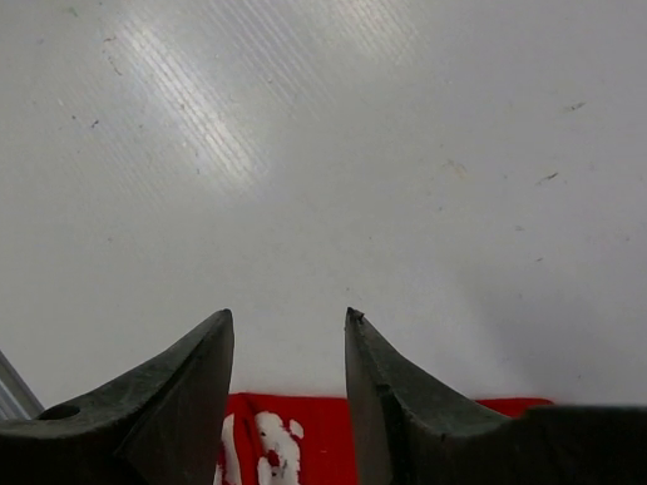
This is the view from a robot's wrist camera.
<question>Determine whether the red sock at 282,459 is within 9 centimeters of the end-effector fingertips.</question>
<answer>nope</answer>
